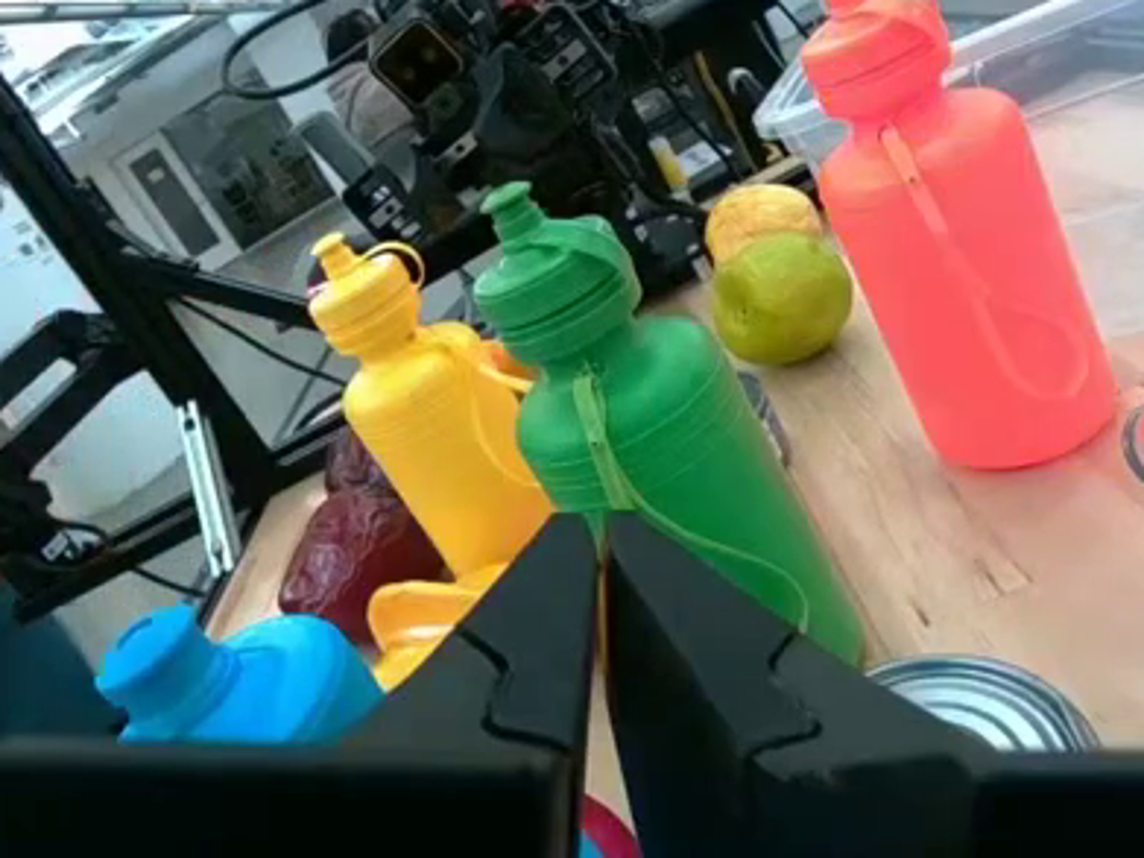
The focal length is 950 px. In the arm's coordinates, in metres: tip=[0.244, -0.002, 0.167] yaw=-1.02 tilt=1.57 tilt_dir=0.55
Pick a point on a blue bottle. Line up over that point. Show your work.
Blue bottle: at (273, 686)
Going straight down, the gripper lands: below the image
Gap right in the image ≈ -0.054 m
Gap up in the image ≈ 0.017 m
Image right, in the arm's axes = (cos(yaw), sin(yaw)) = (cos(-1.02), sin(-1.02)) = (0.523, -0.852)
Image up, in the arm's axes = (-sin(yaw), cos(yaw)) = (0.852, 0.523)
Move = gap right × image right + gap up × image up = -0.054 × (0.523, -0.852) + 0.017 × (0.852, 0.523) = (-0.014, 0.055) m
New position = tip + move = (0.244, -0.002) + (-0.014, 0.055) = (0.230, 0.053) m
Distance to move = √((-0.014)² + 0.055²) = 0.057 m
Lined up already (within 0.02 m)? 0.057 ≥ 0.02, so no
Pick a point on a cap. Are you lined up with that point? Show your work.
Cap: at (557, 294)
Going straight down, the gripper lands: below the image
Gap right in the image ≈ -0.004 m
Gap up in the image ≈ 0.168 m
Image right, in the arm's axes = (cos(yaw), sin(yaw)) = (cos(-1.02), sin(-1.02)) = (0.523, -0.852)
Image up, in the arm's axes = (-sin(yaw), cos(yaw)) = (0.852, 0.523)
Move = gap right × image right + gap up × image up = -0.004 × (0.523, -0.852) + 0.168 × (0.852, 0.523) = (0.141, 0.091) m
New position = tip + move = (0.244, -0.002) + (0.141, 0.091) = (0.385, 0.089) m
Distance to move = √(0.141² + 0.091²) = 0.168 m
Lined up (within 0.02 m)? 0.168 ≥ 0.02, so no
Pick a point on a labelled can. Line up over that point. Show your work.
Labelled can: at (987, 695)
Going straight down, the gripper lands: below the image
Gap right in the image ≈ 0.050 m
Gap up in the image ≈ 0.112 m
Image right, in the arm's axes = (cos(yaw), sin(yaw)) = (cos(-1.02), sin(-1.02)) = (0.523, -0.852)
Image up, in the arm's axes = (-sin(yaw), cos(yaw)) = (0.852, 0.523)
Move = gap right × image right + gap up × image up = 0.050 × (0.523, -0.852) + 0.112 × (0.852, 0.523) = (0.122, 0.016) m
New position = tip + move = (0.244, -0.002) + (0.122, 0.016) = (0.366, 0.014) m
Distance to move = √(0.122² + 0.016²) = 0.123 m
Lined up already (within 0.02 m)? 0.123 ≥ 0.02, so no
